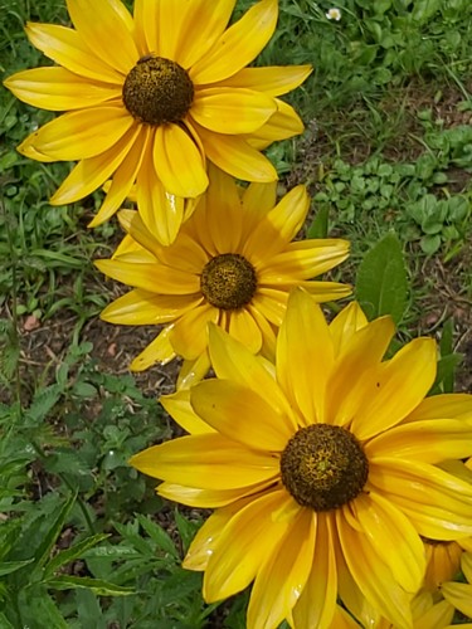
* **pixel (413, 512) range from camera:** 44.3 cm.
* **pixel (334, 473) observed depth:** 43.7 cm.
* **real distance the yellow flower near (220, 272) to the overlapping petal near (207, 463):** 8.6 cm.
